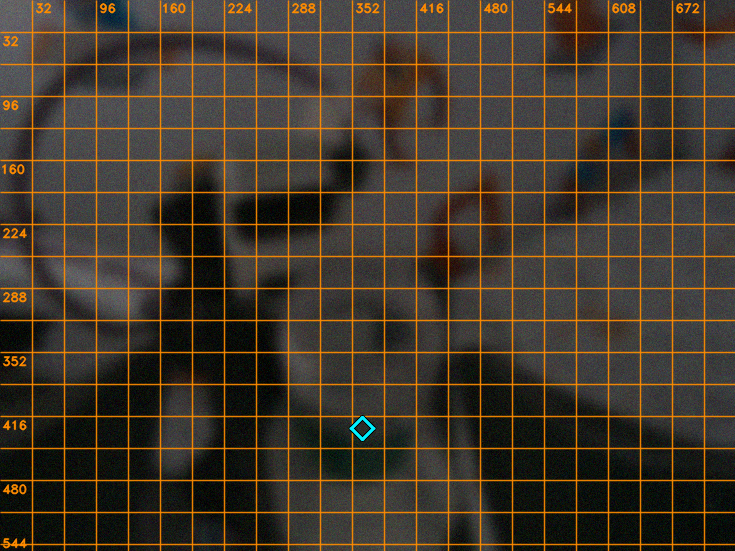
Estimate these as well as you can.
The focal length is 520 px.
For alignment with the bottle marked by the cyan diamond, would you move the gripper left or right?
Right
